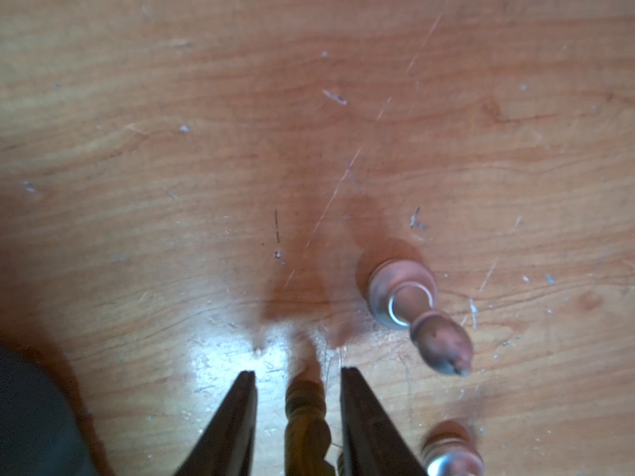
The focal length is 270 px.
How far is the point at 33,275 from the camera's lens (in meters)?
0.093

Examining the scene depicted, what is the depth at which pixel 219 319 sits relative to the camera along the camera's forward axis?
0.104 metres

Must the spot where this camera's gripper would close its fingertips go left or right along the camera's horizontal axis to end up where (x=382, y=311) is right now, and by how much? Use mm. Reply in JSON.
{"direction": "right", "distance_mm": 29}

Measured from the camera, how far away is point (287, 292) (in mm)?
103

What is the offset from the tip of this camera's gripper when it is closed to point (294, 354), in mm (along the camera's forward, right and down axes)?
(14, -3, -4)

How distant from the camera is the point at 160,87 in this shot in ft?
0.271

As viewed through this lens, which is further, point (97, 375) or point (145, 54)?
point (97, 375)

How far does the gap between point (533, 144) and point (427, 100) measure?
0.135 ft

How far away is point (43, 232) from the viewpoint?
0.090 meters

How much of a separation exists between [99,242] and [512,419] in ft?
0.610

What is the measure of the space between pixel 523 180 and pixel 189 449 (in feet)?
0.560

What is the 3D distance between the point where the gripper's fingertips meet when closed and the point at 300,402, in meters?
0.016

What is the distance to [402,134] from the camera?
3.68 inches

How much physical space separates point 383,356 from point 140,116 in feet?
0.406

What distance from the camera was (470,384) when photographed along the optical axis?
121 millimetres

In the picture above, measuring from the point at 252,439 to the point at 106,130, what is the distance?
10.9 centimetres

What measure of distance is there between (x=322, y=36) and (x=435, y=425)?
0.500 ft

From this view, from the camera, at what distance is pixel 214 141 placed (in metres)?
0.088

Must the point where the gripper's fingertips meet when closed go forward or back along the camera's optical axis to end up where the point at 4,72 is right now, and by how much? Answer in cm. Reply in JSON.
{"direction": "back", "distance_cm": 1.9}

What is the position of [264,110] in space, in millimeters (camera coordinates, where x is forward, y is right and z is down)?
(87, -18, -40)

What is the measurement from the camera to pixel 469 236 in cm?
10.5

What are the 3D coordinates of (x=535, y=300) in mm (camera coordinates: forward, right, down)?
(114, 86, 23)

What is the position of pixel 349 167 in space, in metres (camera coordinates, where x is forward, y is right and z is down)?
(0.094, 0.011, -0.023)
